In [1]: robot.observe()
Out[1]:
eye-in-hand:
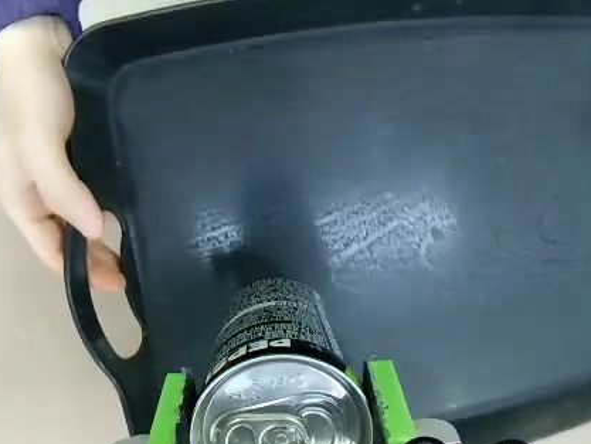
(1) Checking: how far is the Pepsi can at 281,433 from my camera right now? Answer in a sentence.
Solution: The picture puts the Pepsi can at 281,433 at a depth of 124 millimetres.
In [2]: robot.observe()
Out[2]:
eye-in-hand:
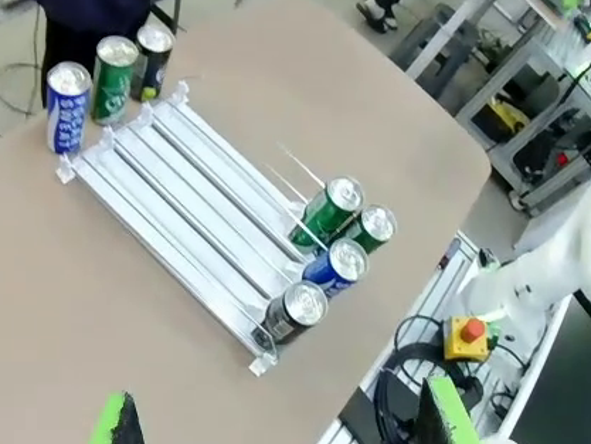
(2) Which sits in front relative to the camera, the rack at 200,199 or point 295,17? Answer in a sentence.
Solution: Of the rack at 200,199 and point 295,17, nearest the camera position is the rack at 200,199.
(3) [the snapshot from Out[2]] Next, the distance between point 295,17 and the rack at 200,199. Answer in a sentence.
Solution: The segment joining point 295,17 and the rack at 200,199 has a length of 506 millimetres.
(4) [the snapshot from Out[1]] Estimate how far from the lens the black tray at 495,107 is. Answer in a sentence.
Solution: From the lens, the black tray at 495,107 is about 291 millimetres away.
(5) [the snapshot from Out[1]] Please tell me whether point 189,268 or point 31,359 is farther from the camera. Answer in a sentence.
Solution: Between point 31,359 and point 189,268, the one that lies farther from the camera is point 31,359.
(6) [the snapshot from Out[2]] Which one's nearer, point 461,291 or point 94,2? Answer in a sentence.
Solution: The nearer to the camera, of point 461,291 and point 94,2, is point 94,2.
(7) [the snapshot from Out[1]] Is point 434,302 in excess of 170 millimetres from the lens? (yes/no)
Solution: Yes
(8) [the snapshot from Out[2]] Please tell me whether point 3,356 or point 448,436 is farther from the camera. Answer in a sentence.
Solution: Between point 3,356 and point 448,436, the more distant from the lens is point 3,356.
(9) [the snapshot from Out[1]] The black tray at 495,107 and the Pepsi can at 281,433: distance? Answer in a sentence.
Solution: The straight-line distance between the black tray at 495,107 and the Pepsi can at 281,433 is 242 millimetres.
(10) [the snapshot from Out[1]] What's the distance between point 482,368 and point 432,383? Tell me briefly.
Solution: The 3D distance between point 482,368 and point 432,383 comes to 35 millimetres.
